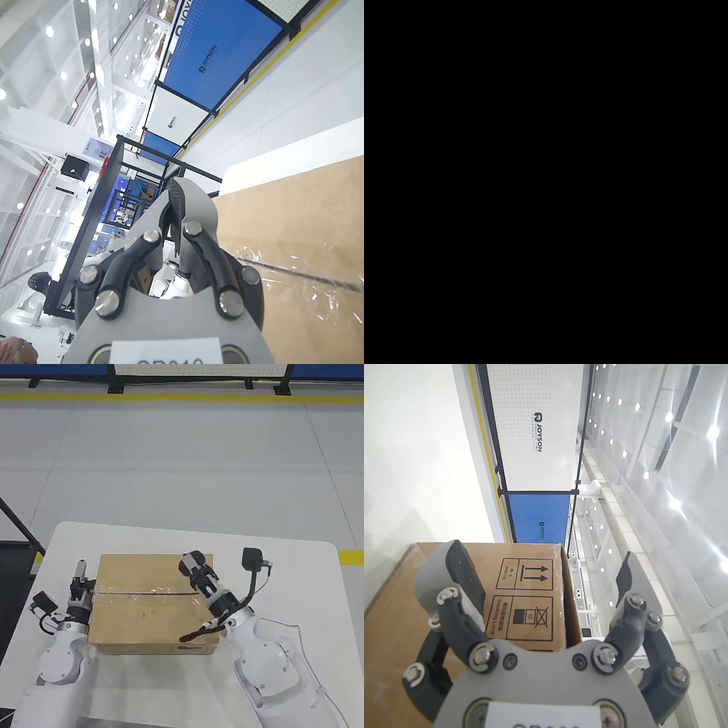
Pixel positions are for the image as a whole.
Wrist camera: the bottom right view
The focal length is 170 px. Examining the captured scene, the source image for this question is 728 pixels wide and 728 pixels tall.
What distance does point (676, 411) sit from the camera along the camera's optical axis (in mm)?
7226

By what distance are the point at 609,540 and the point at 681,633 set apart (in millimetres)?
5872

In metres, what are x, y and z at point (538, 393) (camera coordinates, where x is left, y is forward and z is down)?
(0.079, 1.594, -1.549)

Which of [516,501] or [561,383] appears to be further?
[516,501]

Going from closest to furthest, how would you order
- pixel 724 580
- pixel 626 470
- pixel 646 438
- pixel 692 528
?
pixel 724 580 → pixel 692 528 → pixel 646 438 → pixel 626 470

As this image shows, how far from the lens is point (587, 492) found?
11.085 metres

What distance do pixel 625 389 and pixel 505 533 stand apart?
13890mm

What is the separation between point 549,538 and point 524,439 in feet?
5.183

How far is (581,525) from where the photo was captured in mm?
12174

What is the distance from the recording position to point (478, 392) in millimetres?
1551

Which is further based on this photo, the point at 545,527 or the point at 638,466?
the point at 638,466

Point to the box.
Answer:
[523,598]

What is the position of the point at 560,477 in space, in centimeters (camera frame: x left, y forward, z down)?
(-19.4, 220.9, -92.3)

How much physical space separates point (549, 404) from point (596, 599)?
9.653 metres

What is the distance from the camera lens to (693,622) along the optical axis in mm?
6629

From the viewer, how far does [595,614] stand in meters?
8.974

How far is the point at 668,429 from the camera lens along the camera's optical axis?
7873 millimetres

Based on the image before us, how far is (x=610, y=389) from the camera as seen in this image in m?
11.303
